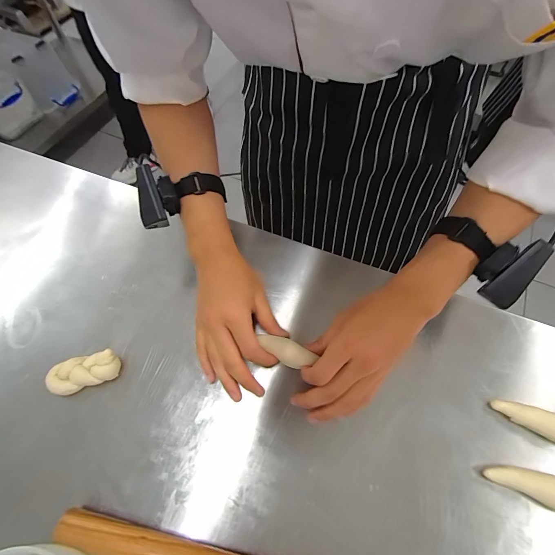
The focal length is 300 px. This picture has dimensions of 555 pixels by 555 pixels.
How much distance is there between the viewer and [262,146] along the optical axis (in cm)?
55.1

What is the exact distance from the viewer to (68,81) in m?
1.34

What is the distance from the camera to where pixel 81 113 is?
1443 mm

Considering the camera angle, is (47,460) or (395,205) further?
(395,205)

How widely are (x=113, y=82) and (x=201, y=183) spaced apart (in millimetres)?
1110

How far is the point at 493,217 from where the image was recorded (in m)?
0.30

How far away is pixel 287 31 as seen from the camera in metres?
0.27

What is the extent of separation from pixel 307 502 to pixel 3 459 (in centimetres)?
32.3

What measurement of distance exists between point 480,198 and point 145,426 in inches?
16.86

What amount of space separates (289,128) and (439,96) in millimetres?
225

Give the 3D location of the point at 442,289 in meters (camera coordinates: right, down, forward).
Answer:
(0.170, 0.013, 0.312)

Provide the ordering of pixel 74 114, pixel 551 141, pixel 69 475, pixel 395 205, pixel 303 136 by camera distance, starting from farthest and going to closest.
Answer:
pixel 74 114 → pixel 395 205 → pixel 303 136 → pixel 69 475 → pixel 551 141

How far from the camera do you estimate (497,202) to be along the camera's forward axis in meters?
0.30

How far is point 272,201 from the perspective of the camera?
64.0 cm

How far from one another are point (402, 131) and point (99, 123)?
159.2cm

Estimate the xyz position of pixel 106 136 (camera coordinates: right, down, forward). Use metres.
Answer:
(-0.863, -0.711, 1.530)

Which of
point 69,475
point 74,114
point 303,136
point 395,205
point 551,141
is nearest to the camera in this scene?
point 551,141

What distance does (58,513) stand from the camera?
0.936ft

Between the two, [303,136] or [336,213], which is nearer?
[303,136]

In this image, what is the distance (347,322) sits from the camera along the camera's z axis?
313 millimetres

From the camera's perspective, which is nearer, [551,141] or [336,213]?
[551,141]

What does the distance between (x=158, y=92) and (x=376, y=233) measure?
48.9cm

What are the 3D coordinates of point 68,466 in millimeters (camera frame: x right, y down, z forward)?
(-219, 197, 317)
